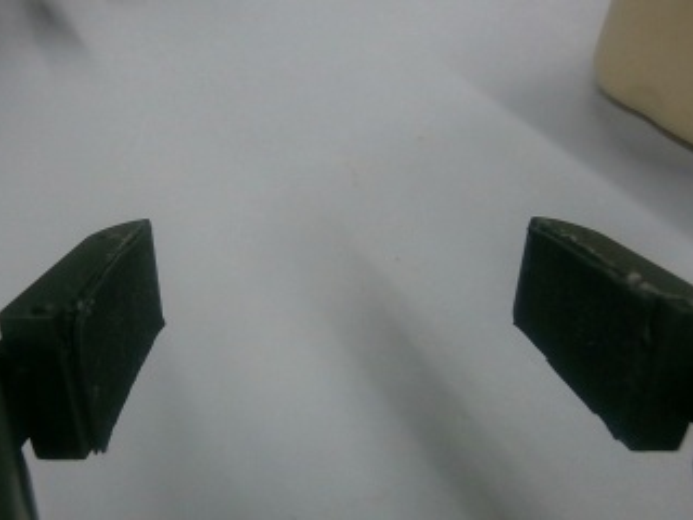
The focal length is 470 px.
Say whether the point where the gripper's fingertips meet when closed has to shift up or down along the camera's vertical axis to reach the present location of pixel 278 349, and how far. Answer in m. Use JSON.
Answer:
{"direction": "down", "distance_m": 0.025}

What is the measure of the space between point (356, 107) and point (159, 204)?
0.101 metres

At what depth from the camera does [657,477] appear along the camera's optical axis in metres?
0.131

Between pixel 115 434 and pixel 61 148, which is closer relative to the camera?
pixel 115 434

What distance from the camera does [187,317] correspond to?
17.4cm

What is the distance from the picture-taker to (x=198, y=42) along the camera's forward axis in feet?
0.866

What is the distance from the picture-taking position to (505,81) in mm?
217

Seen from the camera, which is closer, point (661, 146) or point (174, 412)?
point (174, 412)

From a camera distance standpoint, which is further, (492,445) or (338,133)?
(338,133)

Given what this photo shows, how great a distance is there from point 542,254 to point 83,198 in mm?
204

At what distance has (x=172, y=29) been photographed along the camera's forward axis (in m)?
0.274

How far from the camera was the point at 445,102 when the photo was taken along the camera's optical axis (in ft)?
0.705

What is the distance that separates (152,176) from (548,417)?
0.187 metres

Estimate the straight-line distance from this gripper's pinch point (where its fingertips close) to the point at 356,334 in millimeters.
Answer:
54

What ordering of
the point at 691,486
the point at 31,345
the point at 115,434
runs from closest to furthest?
the point at 31,345
the point at 691,486
the point at 115,434

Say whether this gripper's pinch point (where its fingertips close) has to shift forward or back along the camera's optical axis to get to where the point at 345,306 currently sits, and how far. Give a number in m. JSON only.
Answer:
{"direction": "forward", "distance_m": 0.056}

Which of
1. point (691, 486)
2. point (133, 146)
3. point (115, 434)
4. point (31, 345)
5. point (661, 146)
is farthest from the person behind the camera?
point (133, 146)

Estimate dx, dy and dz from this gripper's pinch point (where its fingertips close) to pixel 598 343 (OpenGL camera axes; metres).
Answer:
(0.043, -0.007, 0.031)

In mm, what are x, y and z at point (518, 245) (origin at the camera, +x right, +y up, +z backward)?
(61, 5, -173)

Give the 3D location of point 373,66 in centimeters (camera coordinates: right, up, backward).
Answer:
(1.3, 9.6, -23.4)

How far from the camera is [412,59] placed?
9.15 inches

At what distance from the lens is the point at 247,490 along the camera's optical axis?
0.461 feet

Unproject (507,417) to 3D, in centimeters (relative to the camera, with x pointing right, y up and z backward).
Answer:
(4.7, -4.7, -14.4)

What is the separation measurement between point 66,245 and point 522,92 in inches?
8.38

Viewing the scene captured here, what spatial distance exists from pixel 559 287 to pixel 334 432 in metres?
0.087

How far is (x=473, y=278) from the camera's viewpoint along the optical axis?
6.63 inches

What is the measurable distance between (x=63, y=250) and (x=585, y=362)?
0.203 m
